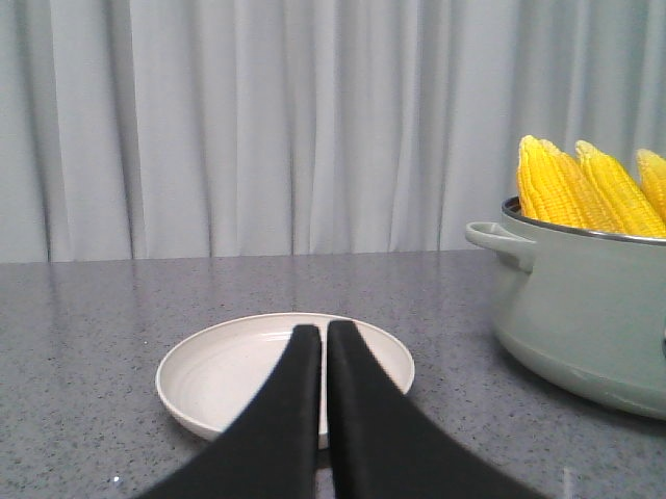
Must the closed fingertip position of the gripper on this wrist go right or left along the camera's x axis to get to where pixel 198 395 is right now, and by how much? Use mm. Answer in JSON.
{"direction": "left", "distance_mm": 91}

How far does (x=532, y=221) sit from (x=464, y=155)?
434 millimetres

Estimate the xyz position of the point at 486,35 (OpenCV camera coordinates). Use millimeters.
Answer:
(245, -285, 774)

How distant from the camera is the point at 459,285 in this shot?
0.666 metres

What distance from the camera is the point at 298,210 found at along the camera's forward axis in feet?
2.701

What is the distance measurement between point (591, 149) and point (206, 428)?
44.4 cm

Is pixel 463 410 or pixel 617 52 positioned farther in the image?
pixel 617 52

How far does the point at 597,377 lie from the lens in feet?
1.167

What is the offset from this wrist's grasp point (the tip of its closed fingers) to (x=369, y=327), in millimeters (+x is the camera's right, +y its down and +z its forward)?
(44, 60, 345)

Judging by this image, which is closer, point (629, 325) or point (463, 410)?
point (629, 325)

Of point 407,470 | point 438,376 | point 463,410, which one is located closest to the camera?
point 407,470

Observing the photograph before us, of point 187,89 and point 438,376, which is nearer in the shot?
point 438,376

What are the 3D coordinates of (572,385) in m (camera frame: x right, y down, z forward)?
(0.180, 0.113, 0.374)

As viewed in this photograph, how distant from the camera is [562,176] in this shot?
1.488 ft

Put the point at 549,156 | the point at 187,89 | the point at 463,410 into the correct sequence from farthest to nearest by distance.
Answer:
the point at 187,89
the point at 549,156
the point at 463,410

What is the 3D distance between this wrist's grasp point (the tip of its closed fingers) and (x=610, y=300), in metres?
0.295

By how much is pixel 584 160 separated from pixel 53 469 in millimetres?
519

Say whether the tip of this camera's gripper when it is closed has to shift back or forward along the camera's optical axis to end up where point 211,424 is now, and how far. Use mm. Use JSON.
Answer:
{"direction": "forward", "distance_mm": 230}

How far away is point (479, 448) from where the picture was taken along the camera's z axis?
340mm

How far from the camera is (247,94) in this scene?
750 mm

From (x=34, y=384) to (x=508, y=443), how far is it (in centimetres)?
36.7

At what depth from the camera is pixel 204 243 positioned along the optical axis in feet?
2.660

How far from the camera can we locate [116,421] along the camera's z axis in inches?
14.72

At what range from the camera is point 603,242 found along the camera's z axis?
34.6 cm

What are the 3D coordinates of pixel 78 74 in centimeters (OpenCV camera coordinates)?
(-33.9, -21.6, 73.4)

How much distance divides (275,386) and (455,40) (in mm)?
791

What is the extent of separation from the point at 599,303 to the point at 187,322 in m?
0.385
